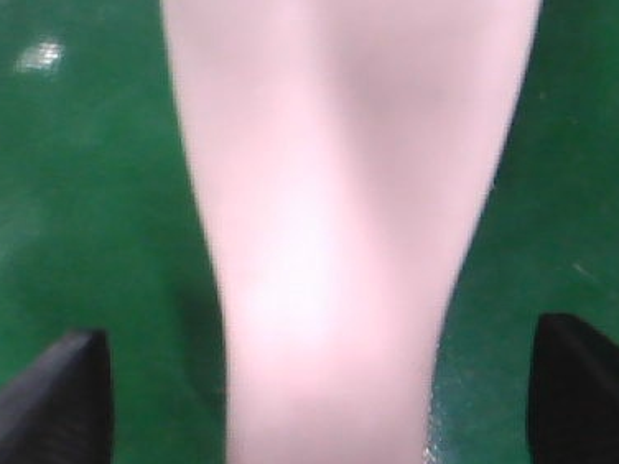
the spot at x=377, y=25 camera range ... 7.9 centimetres.
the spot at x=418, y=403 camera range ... 9.2 centimetres.
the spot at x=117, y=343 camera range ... 11.1 centimetres.
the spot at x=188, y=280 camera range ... 16.3 centimetres.
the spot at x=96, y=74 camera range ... 14.3 centimetres.
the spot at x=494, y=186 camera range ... 15.2 centimetres.
